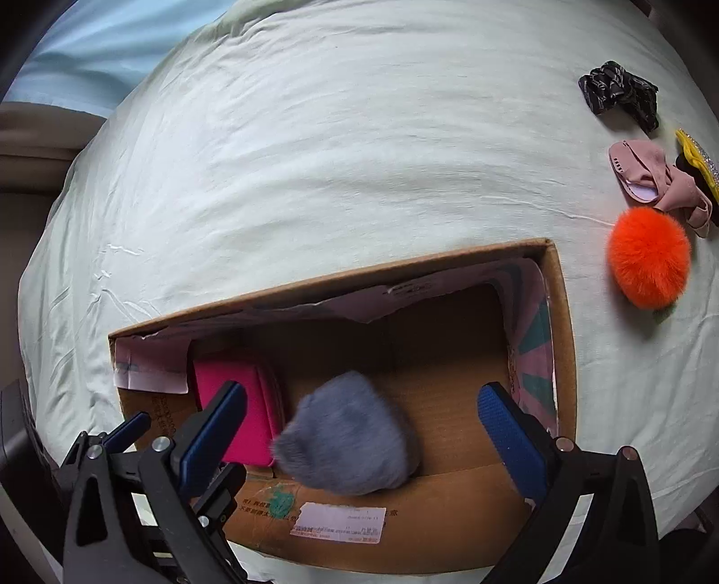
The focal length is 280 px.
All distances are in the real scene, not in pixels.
**Any idea how far the spot at pixel (352, 177) is from the spot at pixel (353, 505)?**
9.5 in

**Any idea how far the spot at pixel (570, 422) is from the spot at pixel (331, 175)?**
8.5 in

**Any idea how far the spot at pixel (585, 202) is from the spot at pixel (366, 244)?**
6.9 in

**What's the camera depth reading for the spot at pixel (353, 505)?**
6.2 in

